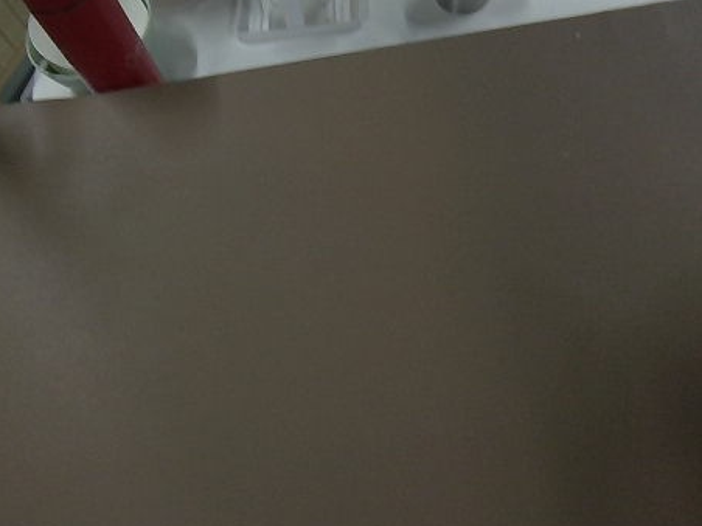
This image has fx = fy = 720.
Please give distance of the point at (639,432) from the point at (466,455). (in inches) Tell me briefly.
Straight line: 4.2 inches.
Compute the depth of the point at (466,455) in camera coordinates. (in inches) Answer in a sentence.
I'd say 18.8 inches.
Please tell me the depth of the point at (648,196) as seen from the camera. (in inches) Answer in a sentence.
The point at (648,196) sits about 21.3 inches away.
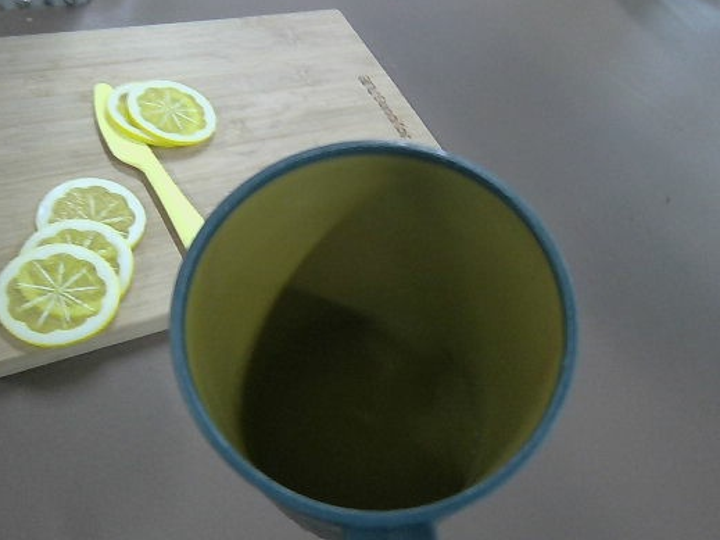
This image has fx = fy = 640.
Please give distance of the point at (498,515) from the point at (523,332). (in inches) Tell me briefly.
Straight line: 8.9 inches.
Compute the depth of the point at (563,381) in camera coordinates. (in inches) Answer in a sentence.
I'd say 4.3 inches.
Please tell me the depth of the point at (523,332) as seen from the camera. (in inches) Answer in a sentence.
The point at (523,332) sits about 5.4 inches away.
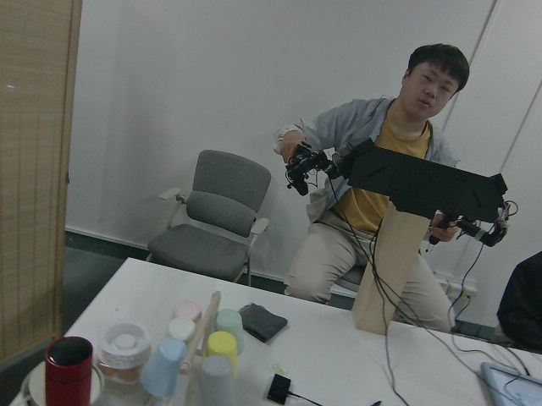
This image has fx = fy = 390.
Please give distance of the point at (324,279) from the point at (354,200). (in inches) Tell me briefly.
Straight line: 14.7 inches.
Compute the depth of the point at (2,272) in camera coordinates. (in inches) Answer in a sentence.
I'd say 53.8 inches.
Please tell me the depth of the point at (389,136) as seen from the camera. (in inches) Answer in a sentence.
The point at (389,136) sits about 58.0 inches away.
